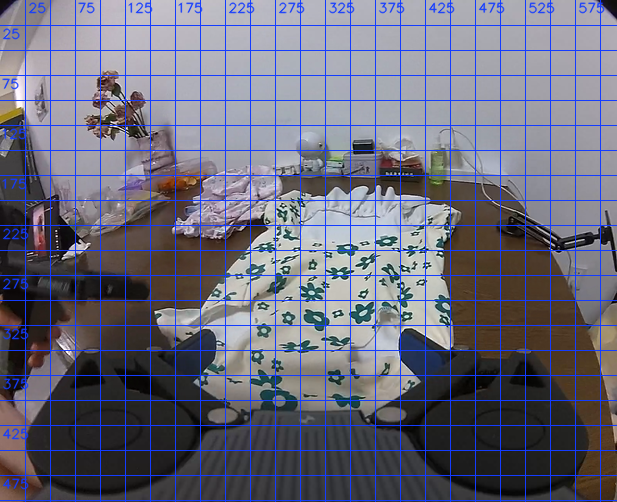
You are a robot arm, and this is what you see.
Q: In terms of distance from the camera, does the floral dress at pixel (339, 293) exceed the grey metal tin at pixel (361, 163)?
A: No
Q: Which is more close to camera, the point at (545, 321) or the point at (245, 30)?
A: point at (545, 321)
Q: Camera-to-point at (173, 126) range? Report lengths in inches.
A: 38
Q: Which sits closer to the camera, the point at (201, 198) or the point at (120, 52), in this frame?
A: point at (201, 198)
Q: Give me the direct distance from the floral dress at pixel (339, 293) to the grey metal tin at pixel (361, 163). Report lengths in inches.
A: 20
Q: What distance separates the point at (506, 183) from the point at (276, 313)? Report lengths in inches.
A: 26
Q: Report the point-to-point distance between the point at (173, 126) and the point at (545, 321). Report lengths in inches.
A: 49
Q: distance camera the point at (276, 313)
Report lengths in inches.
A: 11
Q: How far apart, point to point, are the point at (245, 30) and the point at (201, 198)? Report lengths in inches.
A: 23
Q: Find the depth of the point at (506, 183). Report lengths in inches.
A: 23
